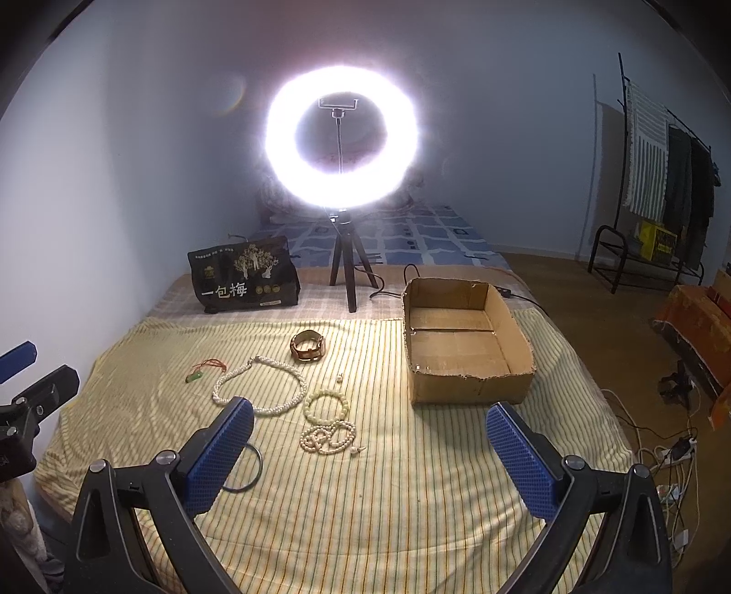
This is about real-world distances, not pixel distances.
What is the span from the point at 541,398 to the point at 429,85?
5.915ft

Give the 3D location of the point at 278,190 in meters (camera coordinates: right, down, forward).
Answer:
(-0.419, -0.593, 1.172)

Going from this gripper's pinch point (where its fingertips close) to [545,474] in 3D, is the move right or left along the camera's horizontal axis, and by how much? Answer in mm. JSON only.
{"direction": "right", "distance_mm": 50}

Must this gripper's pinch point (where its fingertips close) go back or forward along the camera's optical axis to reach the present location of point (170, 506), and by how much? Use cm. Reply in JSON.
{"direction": "back", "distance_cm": 8.6}

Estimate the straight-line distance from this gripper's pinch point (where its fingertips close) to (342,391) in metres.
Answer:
0.267

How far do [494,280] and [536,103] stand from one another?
1.628 metres

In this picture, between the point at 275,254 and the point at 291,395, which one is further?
the point at 275,254

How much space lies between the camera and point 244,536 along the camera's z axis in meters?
0.205

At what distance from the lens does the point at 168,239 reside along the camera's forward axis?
65.5 centimetres

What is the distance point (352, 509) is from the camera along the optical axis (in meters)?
0.242

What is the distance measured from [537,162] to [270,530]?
2165 millimetres

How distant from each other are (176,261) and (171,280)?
0.065 meters

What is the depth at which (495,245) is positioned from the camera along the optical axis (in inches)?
71.30

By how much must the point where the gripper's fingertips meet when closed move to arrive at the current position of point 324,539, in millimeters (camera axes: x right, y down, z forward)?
(-44, 183, 82)

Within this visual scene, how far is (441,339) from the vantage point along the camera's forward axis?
46.5cm

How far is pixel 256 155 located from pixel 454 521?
1.507 meters

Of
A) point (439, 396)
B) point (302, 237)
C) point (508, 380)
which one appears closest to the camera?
point (508, 380)

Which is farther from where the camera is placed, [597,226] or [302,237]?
[597,226]

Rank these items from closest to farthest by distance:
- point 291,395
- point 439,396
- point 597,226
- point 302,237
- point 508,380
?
point 508,380
point 439,396
point 291,395
point 302,237
point 597,226

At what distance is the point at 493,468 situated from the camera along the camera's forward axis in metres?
0.266

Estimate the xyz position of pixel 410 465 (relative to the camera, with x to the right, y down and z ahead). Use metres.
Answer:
(0.049, 0.167, 0.284)

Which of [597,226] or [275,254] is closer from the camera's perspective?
[275,254]

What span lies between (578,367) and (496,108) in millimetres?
1740

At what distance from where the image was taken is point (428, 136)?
1.461m

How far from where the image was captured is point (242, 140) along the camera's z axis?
3.255 feet

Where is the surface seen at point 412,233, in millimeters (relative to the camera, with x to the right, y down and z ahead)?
(178, -333, 1072)

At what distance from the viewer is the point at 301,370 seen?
420mm
